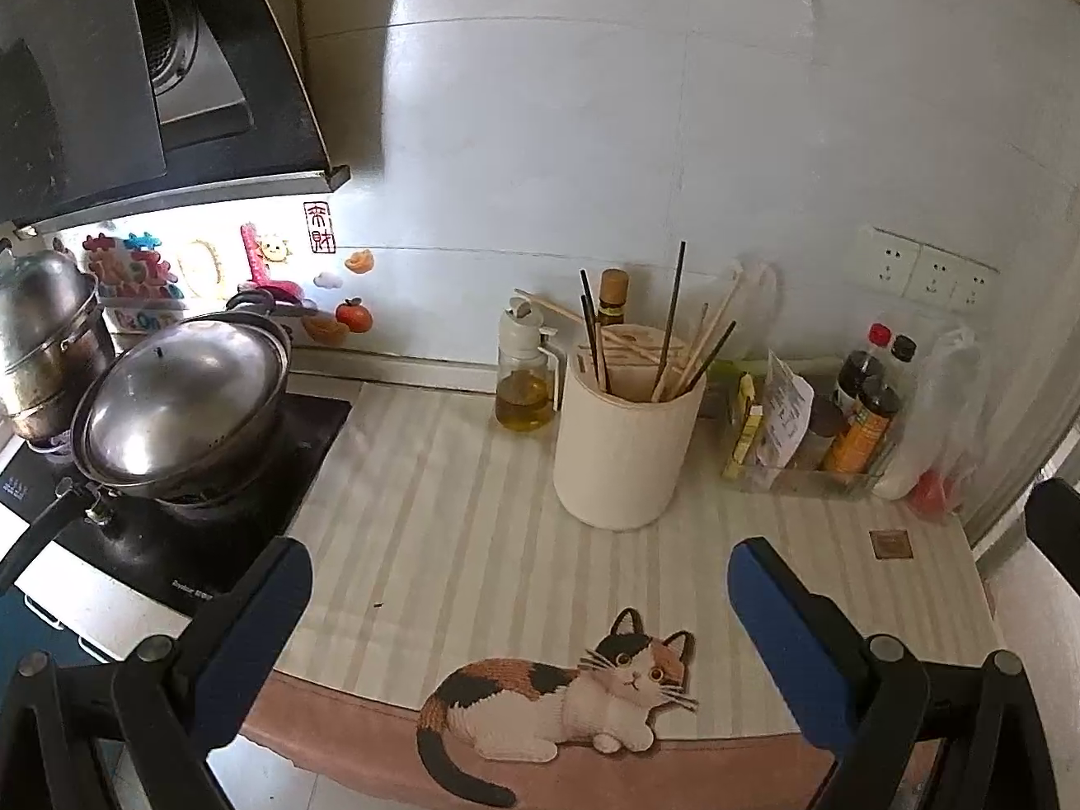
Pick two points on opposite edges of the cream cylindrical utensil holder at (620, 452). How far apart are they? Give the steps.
Actual span ≈ 13.7 cm
Opposite edges: (557, 437), (683, 458)
Apparent span = sqrt((683 - 557)^2 + (458 - 437)^2) = 128 px
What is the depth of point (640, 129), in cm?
48.3
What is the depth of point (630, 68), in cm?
44.0
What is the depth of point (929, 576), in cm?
48.4
